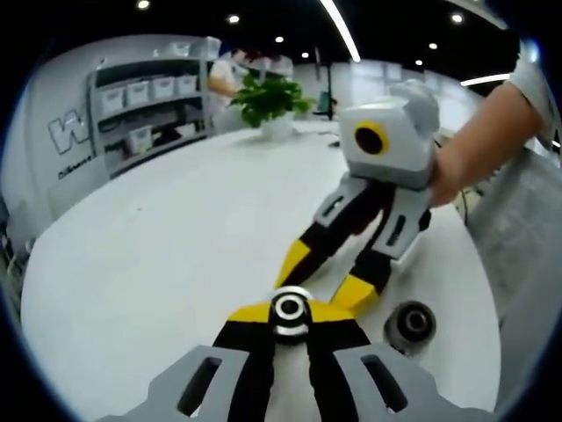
Which one is more in the foreground, the point at <318, 194> or the point at <264, 241>? the point at <264, 241>
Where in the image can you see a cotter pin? I'd need a view that shows the cotter pin, and this one doesn't.
Give me the depth of the potted plant. ~62.7 cm
